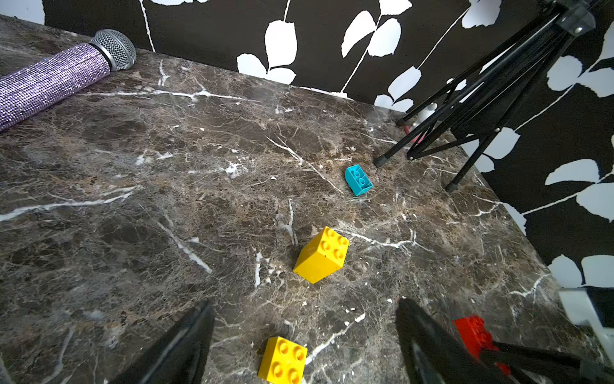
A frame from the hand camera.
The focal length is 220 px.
Along the camera's viewing axis, the blue brick at [357, 179] is 39.1 cm out.
The arm's lateral step to align the jaws with the glittery purple microphone at [54, 71] is 30.0 cm to the left.
To grasp the blue brick at [357, 179], the jaws have to slide right.
Depth-wise, along the approach, the glittery purple microphone at [54, 71] lies in front of the fingers by 23.0 cm.
In the gripper's forward direction, the gap from the tips to the tall yellow lego brick at [320, 260] measures 11.0 cm.
Going by the hand-eye camera, the hand must shift toward the glittery purple microphone at [54, 71] up.
The side-to-side move that centers the gripper on the tall yellow lego brick at [320, 260] is 2.1 cm to the right.
